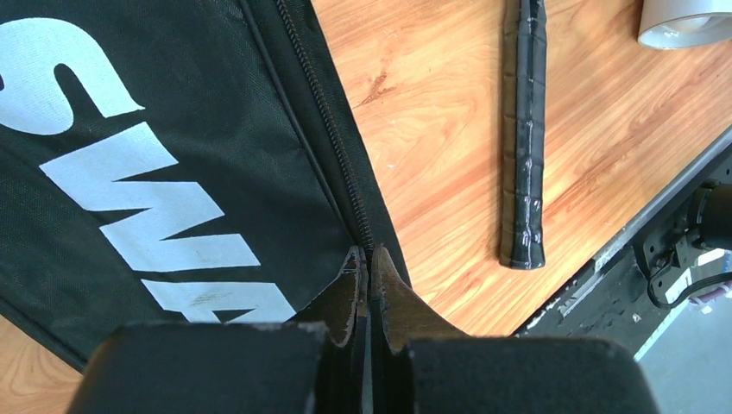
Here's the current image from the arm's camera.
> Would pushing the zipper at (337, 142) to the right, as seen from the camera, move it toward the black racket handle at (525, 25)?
yes
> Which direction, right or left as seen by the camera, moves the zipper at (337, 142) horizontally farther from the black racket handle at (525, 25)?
left
